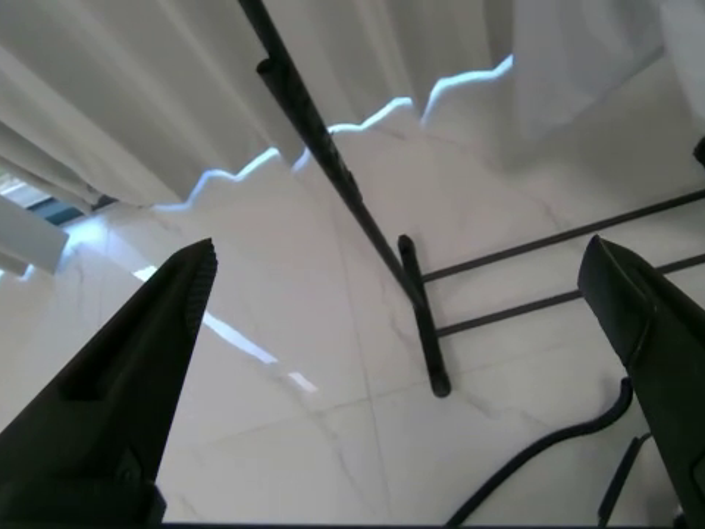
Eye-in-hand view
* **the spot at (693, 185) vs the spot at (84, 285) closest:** spot at (693, 185)
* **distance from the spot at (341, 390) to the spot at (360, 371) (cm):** 6.3
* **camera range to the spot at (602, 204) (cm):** 110.7
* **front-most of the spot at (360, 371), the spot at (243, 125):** spot at (360, 371)
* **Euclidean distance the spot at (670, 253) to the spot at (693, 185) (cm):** 18.1
